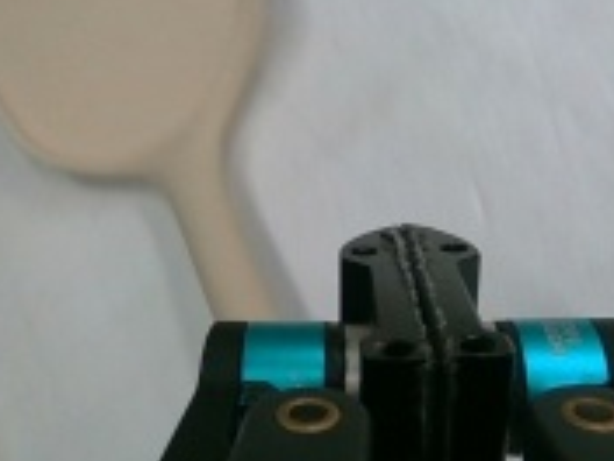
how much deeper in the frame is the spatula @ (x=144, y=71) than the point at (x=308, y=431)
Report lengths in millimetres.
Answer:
173
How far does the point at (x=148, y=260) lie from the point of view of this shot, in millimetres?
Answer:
210
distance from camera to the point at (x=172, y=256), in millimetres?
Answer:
207
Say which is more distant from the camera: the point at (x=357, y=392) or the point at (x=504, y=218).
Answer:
point at (x=504, y=218)
